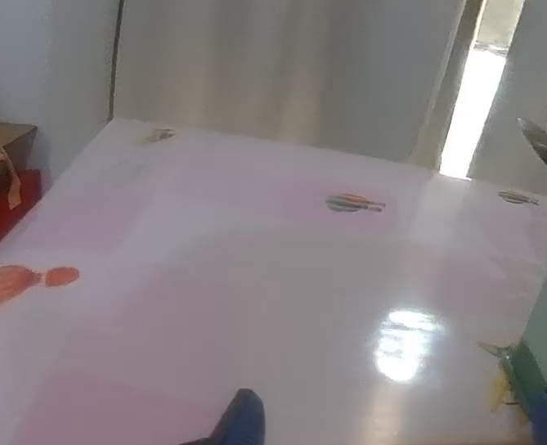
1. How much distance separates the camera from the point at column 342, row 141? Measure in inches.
about 47.4 in
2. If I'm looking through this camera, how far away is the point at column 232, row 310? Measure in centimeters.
about 28.0 cm
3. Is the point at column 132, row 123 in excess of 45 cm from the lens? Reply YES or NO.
YES
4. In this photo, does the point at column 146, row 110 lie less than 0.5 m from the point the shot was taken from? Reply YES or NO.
NO
